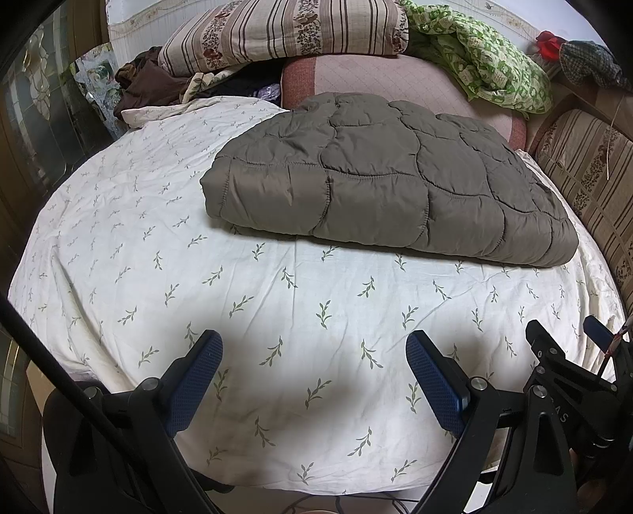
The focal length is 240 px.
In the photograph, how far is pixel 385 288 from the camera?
0.750 ft

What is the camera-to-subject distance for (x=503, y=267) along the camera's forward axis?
25.3cm

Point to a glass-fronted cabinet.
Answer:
[35,103]

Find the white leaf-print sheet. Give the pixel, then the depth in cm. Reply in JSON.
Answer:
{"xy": [197, 300], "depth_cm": 21.3}

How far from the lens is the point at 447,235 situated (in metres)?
0.216

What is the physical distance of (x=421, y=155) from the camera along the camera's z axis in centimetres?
21.7

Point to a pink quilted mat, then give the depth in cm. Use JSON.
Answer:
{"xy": [395, 79], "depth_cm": 49.3}

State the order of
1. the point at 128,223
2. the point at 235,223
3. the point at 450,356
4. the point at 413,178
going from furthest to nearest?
the point at 128,223, the point at 235,223, the point at 413,178, the point at 450,356

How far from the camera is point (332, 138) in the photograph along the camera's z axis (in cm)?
23.3

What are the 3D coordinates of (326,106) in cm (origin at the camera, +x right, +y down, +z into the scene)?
(1.6, -22.8, 29.7)

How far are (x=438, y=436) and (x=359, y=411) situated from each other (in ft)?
0.239

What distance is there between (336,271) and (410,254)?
90 millimetres

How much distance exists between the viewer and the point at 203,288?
0.221 meters

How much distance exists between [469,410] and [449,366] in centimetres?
2.2

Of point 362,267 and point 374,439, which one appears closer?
point 374,439

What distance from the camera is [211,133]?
46.3cm

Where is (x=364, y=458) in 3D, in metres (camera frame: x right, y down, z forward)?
(0.037, 0.145, 0.137)

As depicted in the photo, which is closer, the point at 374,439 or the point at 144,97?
the point at 374,439

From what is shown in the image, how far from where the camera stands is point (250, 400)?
163mm

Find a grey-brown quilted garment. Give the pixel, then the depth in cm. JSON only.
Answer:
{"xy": [391, 178], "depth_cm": 20.4}

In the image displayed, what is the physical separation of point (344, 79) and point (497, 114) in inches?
18.62
